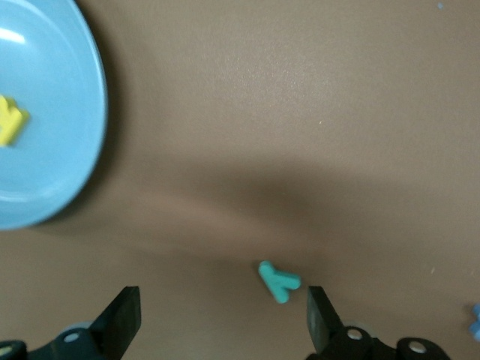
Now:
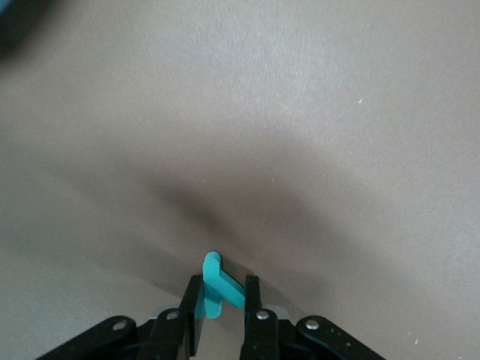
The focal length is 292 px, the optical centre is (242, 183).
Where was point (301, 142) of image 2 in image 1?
[292, 162]
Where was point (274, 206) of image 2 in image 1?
[291, 209]
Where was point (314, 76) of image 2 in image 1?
[284, 119]
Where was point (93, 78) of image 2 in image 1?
[152, 171]
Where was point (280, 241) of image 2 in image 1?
[304, 231]
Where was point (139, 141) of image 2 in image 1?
[192, 199]
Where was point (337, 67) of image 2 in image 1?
[296, 107]
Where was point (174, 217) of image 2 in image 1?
[230, 239]
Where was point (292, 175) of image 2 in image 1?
[294, 185]
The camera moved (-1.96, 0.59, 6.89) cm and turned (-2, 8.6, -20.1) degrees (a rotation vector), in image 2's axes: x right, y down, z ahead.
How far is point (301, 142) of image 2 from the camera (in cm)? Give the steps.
Same point in image 1: (292, 162)
Lens distortion: small
With the camera's turn undone = (292, 162) rotated by (2, -8.6, 20.1) degrees = (254, 163)
Shift in x = 254 − 301 = -47 px
Pixels from centre = 254 − 242 = 12 px
Depth = (focal length × move right − pixels from centre × move ahead) / shift = (292 × (-1.96) − 12 × 6.89) / (-47) = (-572.32 − 82.68) / (-47) = -655 / (-47) = 13.9 cm
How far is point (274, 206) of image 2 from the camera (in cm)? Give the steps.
Same point in image 1: (291, 209)
Lens distortion: small
With the camera's turn undone = (291, 209) rotated by (2, -8.6, 20.1) degrees = (238, 206)
Shift in x = 238 − 274 = -36 px
Pixels from centre = 238 − 242 = -4 px
Depth = (focal length × move right − pixels from centre × move ahead) / shift = (292 × (-1.96) − (-4) × 6.89) / (-36) = (-572.32 − (-27.56)) / (-36) = -544.76 / (-36) = 15.1 cm
